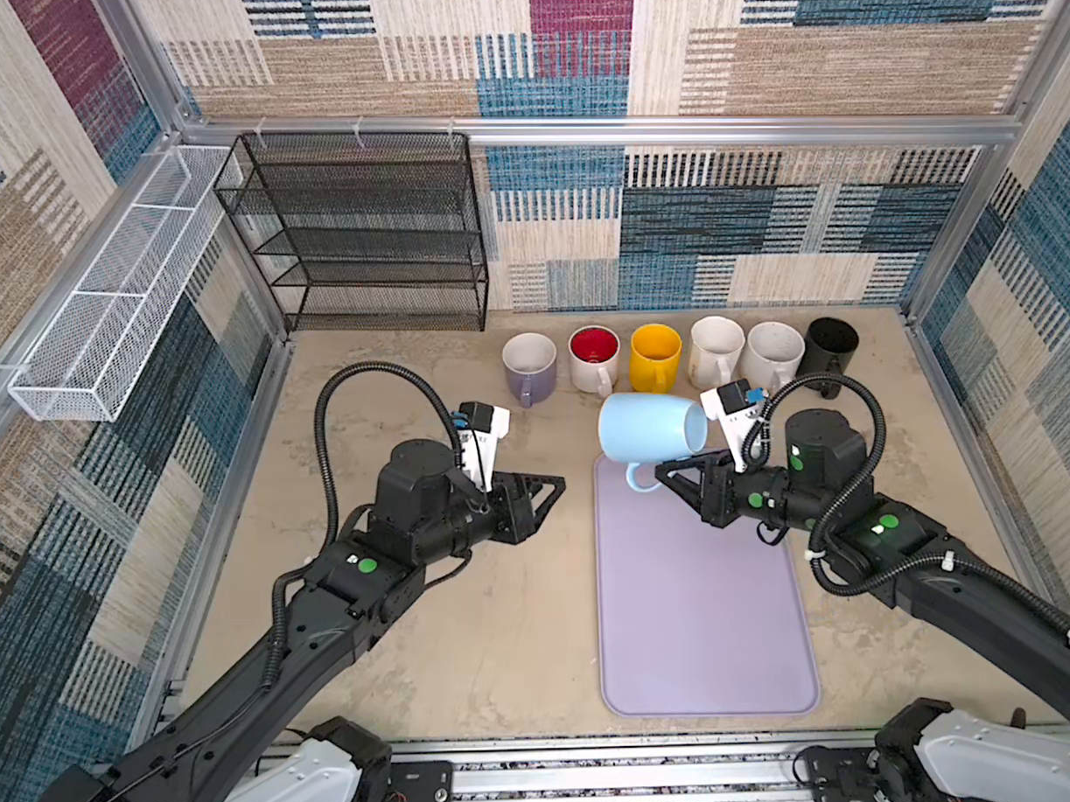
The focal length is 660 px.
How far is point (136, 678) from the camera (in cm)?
85.6
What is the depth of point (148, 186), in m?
0.855
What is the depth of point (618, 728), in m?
0.796
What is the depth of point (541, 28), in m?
0.867
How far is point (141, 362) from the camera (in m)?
0.722
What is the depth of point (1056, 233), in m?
0.905
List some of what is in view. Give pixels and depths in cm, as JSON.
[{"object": "black mug", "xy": [830, 341], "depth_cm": 107.0}, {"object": "black wire shelf rack", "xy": [351, 232], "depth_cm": 112.4}, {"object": "white wire mesh basket", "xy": [85, 367], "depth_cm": 71.3}]
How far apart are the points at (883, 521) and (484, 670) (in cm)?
52.2
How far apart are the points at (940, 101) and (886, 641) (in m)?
0.761
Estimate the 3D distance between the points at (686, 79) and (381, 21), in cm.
41.5
